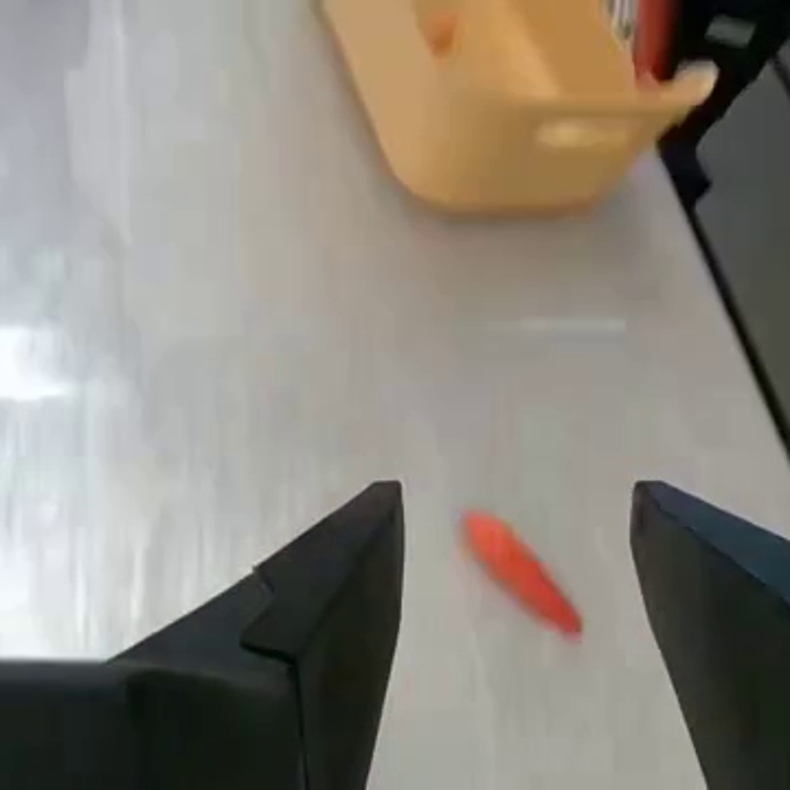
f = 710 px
How far ahead of the fingertips, along the gripper's axis, is the red chilli at (521, 573)? (Unit: cm) Use a full sentence.
Projected onto the approach axis, the distance from the fingertips to the red chilli at (521, 573) comes to 11.5 cm.
Is the red chilli at (521, 573) on the gripper's line, within 5 cm? Return a boolean.
false
